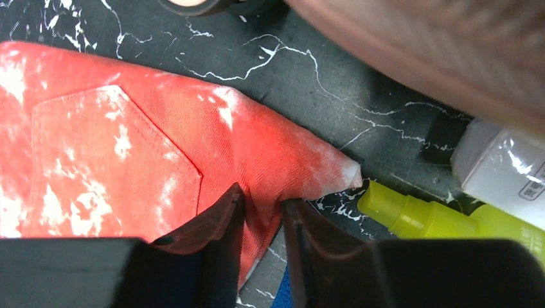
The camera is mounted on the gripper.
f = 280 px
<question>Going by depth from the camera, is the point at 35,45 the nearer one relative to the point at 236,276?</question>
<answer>Nope</answer>
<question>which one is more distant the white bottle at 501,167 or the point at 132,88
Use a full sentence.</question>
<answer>Out of the white bottle at 501,167 and the point at 132,88, the one further from the camera is the point at 132,88.</answer>
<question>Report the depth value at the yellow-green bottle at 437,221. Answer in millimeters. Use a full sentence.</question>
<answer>By my estimate, the yellow-green bottle at 437,221 is 106mm from the camera.</answer>
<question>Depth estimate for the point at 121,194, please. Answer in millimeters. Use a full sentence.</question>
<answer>The distance from the camera to the point at 121,194 is 169mm.</answer>
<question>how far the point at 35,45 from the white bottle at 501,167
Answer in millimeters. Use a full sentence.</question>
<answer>The vector from the point at 35,45 to the white bottle at 501,167 has a length of 254mm.</answer>
